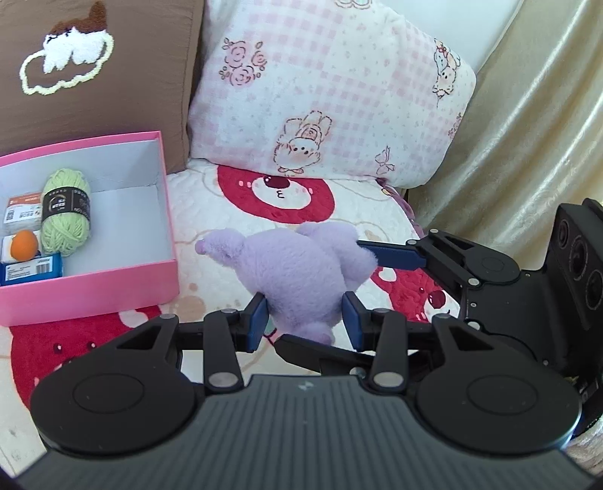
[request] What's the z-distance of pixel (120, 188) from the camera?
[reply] 14.9 inches
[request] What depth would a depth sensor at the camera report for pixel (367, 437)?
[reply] 1.7 inches
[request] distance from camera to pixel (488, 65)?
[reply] 24.8 inches
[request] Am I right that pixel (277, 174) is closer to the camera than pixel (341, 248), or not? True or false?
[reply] false
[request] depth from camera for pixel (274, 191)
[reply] 20.1 inches
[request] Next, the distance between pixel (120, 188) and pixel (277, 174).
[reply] 11.4 inches
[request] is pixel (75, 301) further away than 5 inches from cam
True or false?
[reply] true
